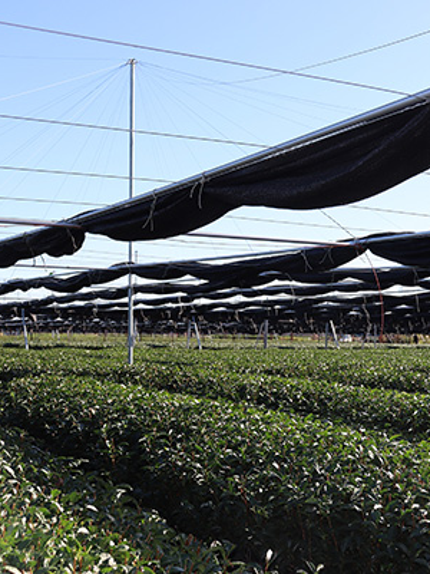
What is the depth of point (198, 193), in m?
5.324
